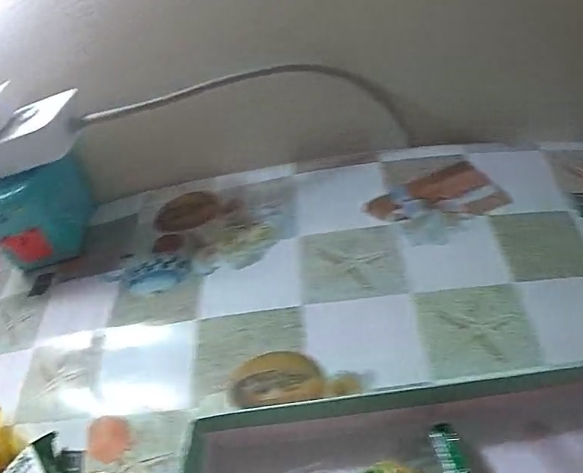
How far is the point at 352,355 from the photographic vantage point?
25.2 cm

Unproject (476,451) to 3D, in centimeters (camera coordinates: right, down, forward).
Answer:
(8.9, 10.1, 19.5)

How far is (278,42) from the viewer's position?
1.081ft

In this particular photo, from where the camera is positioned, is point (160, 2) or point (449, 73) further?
point (449, 73)

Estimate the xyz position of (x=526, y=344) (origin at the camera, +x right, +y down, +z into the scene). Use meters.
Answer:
(0.133, 0.057, 0.236)

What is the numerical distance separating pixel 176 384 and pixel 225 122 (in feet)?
0.691

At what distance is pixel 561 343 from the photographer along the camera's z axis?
232mm

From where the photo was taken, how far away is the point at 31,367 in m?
0.289

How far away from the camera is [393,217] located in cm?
32.5

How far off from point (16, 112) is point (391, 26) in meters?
0.280

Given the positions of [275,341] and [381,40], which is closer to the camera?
[275,341]

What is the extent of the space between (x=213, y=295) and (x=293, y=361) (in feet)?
0.254

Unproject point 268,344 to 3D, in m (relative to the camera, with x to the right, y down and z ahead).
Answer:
(-0.014, 0.062, 0.267)

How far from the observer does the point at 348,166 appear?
0.367 meters

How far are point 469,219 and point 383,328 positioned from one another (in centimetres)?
11.2

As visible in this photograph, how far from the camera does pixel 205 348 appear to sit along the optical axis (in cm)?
27.2

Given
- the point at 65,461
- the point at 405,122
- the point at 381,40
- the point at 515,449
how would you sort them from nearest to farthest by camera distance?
the point at 515,449 < the point at 65,461 < the point at 381,40 < the point at 405,122

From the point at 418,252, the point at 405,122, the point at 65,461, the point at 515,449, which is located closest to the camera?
the point at 515,449

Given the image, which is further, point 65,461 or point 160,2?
point 160,2

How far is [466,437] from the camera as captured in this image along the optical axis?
0.659 ft

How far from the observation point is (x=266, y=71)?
13.00 inches

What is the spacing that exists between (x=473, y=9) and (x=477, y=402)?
282 millimetres

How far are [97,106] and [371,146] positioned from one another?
0.747 ft
